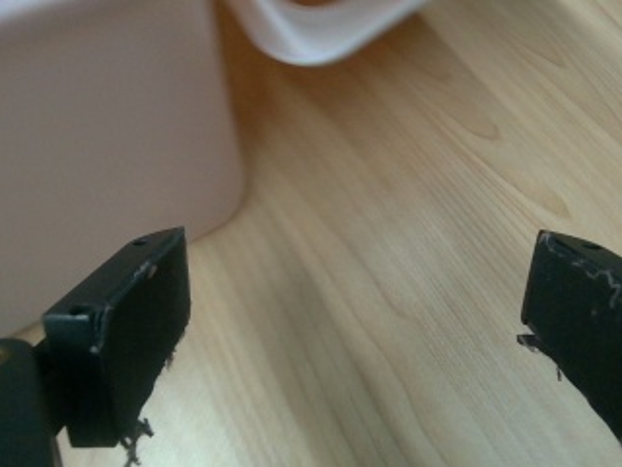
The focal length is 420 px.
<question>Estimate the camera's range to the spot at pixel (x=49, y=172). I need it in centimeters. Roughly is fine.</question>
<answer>12</answer>
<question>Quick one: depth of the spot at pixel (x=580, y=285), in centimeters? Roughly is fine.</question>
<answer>8</answer>
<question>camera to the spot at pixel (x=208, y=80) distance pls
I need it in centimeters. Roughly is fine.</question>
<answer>13</answer>
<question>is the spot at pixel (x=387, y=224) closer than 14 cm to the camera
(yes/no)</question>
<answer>no</answer>
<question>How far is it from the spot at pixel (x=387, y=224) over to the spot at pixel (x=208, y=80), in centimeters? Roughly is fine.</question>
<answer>10</answer>
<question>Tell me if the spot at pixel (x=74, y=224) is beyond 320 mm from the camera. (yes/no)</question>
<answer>no</answer>
